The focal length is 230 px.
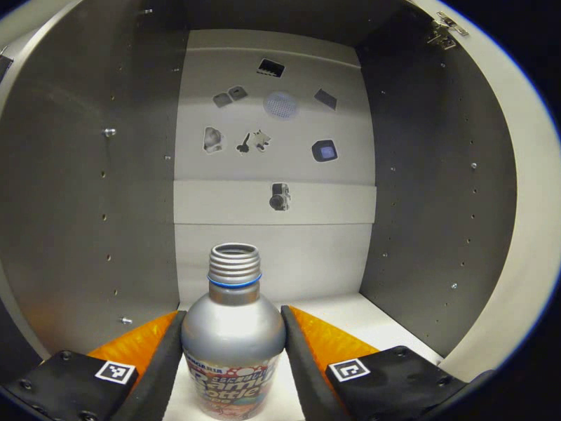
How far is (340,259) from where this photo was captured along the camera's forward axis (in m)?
0.385

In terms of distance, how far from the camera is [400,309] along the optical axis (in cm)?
29.2

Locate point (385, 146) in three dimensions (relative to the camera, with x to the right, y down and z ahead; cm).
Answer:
(19.3, -12.6, 35.7)

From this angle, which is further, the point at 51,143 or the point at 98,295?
the point at 98,295

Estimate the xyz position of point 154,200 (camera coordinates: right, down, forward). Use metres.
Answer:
(-0.142, -0.013, 0.226)

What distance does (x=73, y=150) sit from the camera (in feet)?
0.273

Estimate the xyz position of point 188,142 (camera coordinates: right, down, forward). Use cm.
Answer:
(-13.8, -12.1, 31.2)

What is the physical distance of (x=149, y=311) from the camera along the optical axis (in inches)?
7.66

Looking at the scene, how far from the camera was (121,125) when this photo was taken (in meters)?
0.137

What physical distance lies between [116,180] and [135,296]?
126mm

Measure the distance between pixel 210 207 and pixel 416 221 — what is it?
311 millimetres

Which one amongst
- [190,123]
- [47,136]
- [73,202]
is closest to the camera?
[47,136]

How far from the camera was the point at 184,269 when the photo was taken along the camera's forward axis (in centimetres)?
31.8

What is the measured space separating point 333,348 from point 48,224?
16.0 cm

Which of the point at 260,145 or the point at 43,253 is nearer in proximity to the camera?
the point at 43,253

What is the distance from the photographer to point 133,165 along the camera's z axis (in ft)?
0.552

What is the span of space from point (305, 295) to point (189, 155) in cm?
33.5

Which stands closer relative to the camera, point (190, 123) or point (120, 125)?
point (120, 125)

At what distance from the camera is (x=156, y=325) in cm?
10.0

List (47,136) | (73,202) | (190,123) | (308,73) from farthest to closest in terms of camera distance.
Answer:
(308,73)
(190,123)
(73,202)
(47,136)

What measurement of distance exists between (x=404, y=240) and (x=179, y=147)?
38.7 cm

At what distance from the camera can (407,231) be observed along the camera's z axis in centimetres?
31.1

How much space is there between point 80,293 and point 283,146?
0.339m
